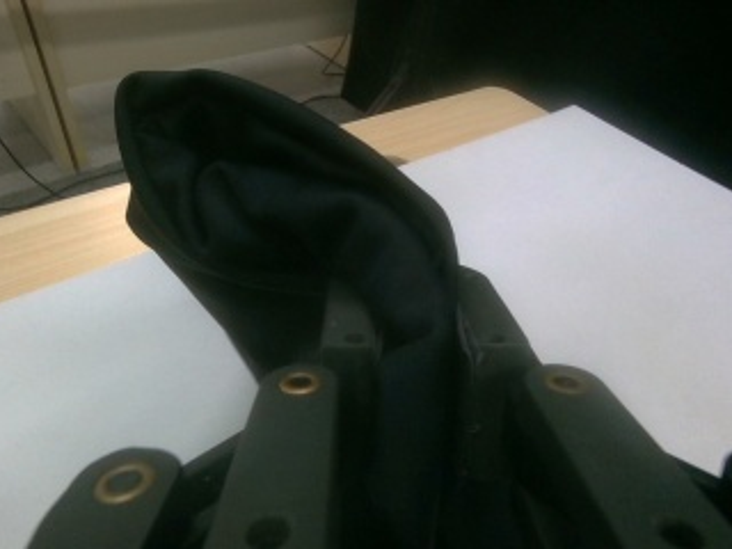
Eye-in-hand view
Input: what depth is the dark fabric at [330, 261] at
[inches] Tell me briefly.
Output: Its depth is about 4.3 inches.
